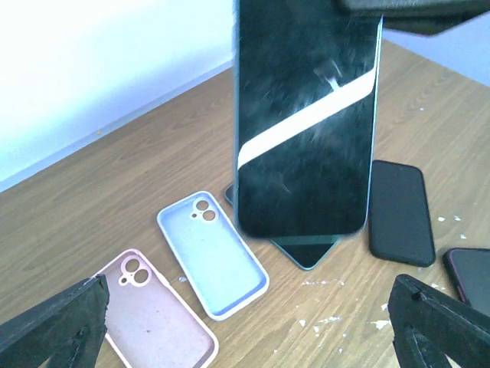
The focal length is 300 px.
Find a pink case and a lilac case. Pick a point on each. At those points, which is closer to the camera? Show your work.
Pink case: pixel (154, 329), depth: about 30.2 cm
Lilac case: pixel (223, 271), depth: about 33.8 cm
Depths: 30.2 < 33.8
Answer: pink case
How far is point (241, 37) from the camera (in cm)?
13.5
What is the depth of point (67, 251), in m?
0.350
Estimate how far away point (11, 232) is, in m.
0.362
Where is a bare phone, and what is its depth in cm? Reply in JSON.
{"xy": [305, 254], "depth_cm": 35.0}
